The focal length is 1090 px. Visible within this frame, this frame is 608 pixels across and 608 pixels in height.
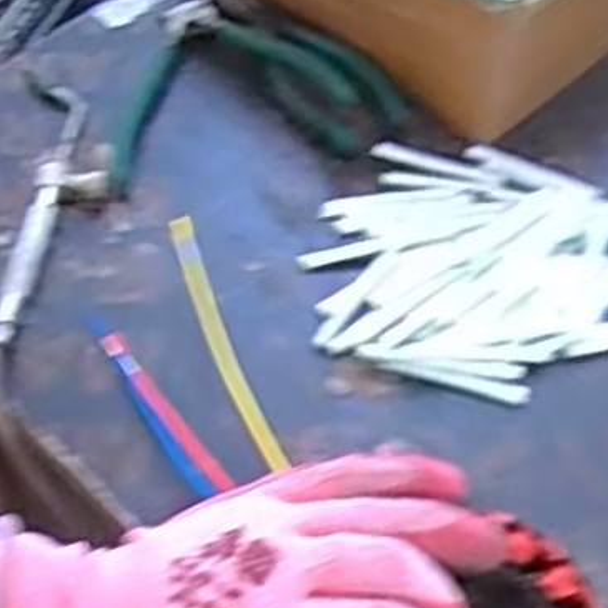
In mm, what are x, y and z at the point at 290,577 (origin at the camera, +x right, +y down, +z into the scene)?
(-5, 87, 354)

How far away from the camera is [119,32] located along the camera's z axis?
0.601 m

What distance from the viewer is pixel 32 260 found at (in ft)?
1.636

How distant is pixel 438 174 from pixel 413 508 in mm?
204

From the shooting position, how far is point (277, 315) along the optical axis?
491 millimetres

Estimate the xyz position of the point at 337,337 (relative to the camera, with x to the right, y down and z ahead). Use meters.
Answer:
(0.014, 0.014, 0.480)

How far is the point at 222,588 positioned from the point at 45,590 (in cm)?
6.2

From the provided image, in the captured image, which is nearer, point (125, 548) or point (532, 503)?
point (125, 548)

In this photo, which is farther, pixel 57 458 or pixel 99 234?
pixel 99 234

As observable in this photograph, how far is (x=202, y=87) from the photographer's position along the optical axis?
0.572 meters

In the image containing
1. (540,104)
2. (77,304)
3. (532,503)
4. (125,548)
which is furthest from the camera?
(540,104)

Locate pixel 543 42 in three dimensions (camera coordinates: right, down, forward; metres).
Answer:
(0.113, -0.123, 0.513)

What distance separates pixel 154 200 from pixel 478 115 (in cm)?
16.5

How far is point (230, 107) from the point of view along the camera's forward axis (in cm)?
56.3

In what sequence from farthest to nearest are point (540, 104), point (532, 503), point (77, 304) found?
point (540, 104), point (77, 304), point (532, 503)

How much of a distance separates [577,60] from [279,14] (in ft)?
0.516

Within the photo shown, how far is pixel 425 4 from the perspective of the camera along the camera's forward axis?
1.666ft

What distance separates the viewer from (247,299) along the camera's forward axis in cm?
49.5

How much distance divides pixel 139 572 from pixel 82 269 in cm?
17.6

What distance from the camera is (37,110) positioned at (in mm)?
561

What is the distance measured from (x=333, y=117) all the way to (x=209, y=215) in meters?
0.085

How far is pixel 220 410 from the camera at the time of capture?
470 mm
